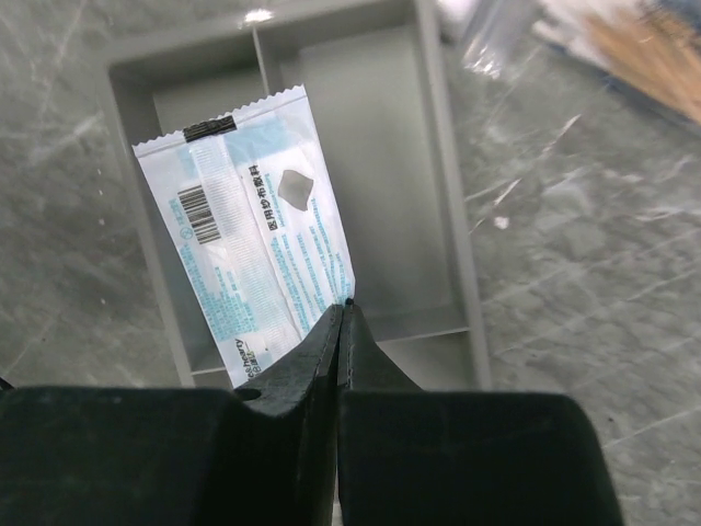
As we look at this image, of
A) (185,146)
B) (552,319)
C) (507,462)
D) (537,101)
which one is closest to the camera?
(507,462)

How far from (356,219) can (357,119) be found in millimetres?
49

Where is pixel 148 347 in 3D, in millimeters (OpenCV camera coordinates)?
(-118, 49, 241)

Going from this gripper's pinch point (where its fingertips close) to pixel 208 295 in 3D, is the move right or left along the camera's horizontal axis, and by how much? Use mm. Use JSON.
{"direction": "left", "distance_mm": 48}

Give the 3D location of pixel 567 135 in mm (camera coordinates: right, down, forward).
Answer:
(101, -60, 206)

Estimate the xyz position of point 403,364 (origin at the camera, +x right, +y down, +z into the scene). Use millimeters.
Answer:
(24, 56, 233)

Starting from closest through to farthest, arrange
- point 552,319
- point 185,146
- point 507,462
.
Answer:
1. point 507,462
2. point 185,146
3. point 552,319

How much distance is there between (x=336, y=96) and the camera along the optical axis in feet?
0.68

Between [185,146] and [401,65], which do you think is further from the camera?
[401,65]

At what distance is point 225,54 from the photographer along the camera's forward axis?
188 mm

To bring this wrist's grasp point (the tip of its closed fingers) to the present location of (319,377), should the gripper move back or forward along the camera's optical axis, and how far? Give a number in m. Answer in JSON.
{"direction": "back", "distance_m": 0.065}

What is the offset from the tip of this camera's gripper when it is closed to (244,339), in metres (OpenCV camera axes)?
(-0.036, 0.010, 0.005)

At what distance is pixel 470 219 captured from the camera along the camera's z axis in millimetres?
216

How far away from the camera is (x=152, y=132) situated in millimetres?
209

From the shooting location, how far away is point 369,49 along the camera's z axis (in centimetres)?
20.3

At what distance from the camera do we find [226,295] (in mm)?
151

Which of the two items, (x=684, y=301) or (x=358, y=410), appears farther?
(x=684, y=301)

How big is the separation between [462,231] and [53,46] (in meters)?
0.22

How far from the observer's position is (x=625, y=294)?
21.9 centimetres

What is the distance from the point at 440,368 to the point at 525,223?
0.289ft

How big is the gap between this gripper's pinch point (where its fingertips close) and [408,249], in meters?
0.08

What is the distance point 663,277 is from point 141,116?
0.27 metres

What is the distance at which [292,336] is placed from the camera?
0.15m

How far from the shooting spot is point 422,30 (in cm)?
17.7

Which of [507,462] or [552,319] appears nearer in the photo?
[507,462]

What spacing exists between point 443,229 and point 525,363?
8.5 centimetres

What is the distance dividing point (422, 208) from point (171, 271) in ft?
0.40
